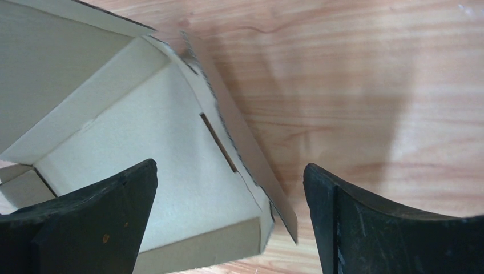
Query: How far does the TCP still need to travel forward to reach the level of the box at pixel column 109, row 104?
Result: It's 6.5 cm.
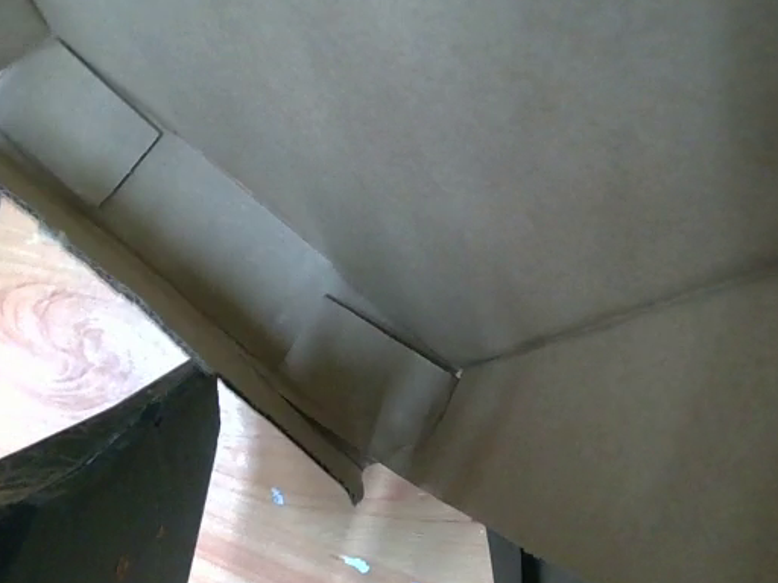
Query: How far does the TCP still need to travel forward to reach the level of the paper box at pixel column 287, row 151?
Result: It's 1.7 cm.
